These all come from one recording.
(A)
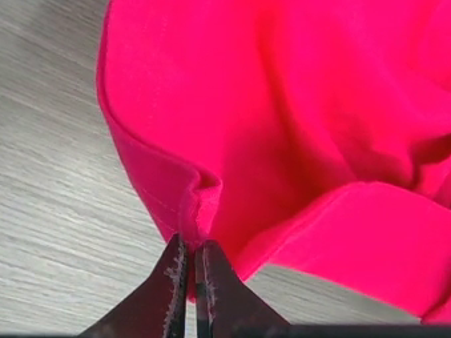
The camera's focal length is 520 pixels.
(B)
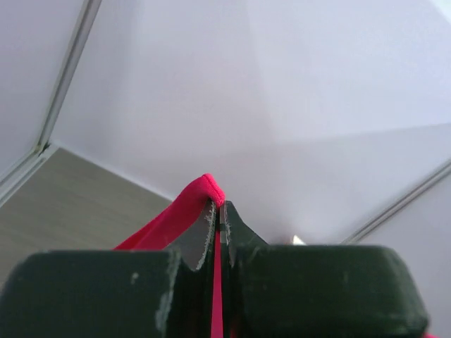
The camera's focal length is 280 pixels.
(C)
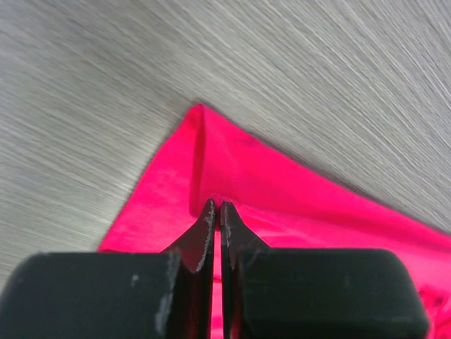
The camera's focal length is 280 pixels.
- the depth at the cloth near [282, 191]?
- Approx. 25.1 centimetres
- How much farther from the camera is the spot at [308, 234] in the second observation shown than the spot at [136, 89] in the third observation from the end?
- 89.4 centimetres
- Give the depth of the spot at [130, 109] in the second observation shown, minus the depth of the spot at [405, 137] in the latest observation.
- 56.3 centimetres
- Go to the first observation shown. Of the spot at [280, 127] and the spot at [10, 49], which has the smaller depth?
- The spot at [10, 49]
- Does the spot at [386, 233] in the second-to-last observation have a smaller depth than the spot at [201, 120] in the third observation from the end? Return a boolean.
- False
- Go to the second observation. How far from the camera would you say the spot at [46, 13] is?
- Approx. 52.8 centimetres
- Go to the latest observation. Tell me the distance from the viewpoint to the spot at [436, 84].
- Approx. 25.4 centimetres
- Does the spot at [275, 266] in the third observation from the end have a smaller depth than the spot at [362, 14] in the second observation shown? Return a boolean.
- True
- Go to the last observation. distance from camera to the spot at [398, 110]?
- Approx. 25.6 centimetres
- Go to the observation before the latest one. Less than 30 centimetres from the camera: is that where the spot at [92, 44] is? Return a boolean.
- False
